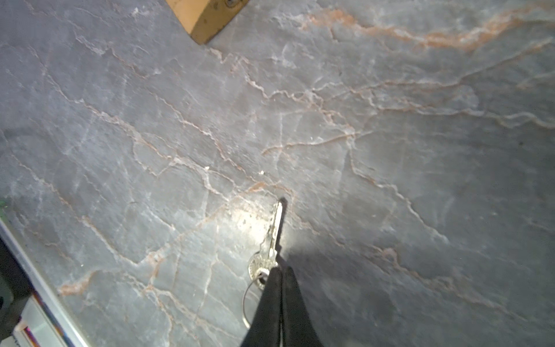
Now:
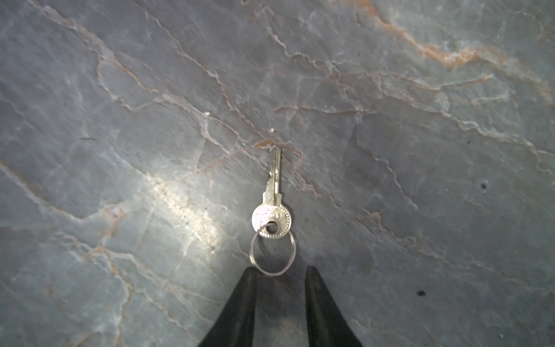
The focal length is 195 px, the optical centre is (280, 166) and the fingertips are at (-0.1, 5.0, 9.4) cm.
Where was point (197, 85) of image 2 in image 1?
[197, 144]
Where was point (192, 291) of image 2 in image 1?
[215, 326]
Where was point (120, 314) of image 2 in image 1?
[168, 340]
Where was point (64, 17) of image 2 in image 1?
[112, 117]
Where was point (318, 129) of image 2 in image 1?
[307, 164]
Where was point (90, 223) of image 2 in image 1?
[142, 267]
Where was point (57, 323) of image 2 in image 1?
[132, 342]
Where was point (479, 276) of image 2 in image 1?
out of view
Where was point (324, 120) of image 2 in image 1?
[312, 153]
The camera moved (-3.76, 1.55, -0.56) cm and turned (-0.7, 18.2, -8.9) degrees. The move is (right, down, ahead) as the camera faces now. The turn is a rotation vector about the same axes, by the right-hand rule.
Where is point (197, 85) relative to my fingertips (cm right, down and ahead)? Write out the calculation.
Match in image 1: (197, 144)
Lens distortion: small
Without the rotation = (197, 144) rotated by (0.7, -18.2, 8.9) degrees = (115, 116)
Disparity in x = 115 − 197 = -82 px
Pixels from centre = 115 − 280 = -165 px
Depth = (focal length × move right − pixels from centre × move ahead) / disparity = (195 × (-3.76) − (-165) × (-0.56)) / (-82) = (-733.2 − 92.4) / (-82) = -825.6 / (-82) = 10.1 cm
Right of the camera ≈ -4.3 cm
Down from the camera ≈ -4.0 cm
From the fingertips = (right, down, depth) − fingertips = (-4.3, -4.0, 10.1) − (-0.1, 5.0, 9.4) = (-4.2, -9.0, 0.7) cm
Between the fingers? no
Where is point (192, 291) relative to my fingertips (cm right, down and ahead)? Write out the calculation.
Match in image 1: (215, 326)
Lens distortion: small
Without the rotation = (215, 326) rotated by (0.7, -18.2, 8.9) degrees = (105, 335)
Disparity in x = 105 − 192 = -87 px
Pixels from centre = 105 − 280 = -175 px
Depth = (focal length × move right − pixels from centre × move ahead) / disparity = (195 × (-3.76) − (-175) × (-0.56)) / (-87) = (-733.2 − 98) / (-87) = -831.2 / (-87) = 9.6 cm
Right of the camera ≈ -4.4 cm
Down from the camera ≈ 5.7 cm
From the fingertips = (right, down, depth) − fingertips = (-4.4, 5.7, 9.6) − (-0.1, 5.0, 9.4) = (-4.3, 0.7, 0.2) cm
Between the fingers? maybe
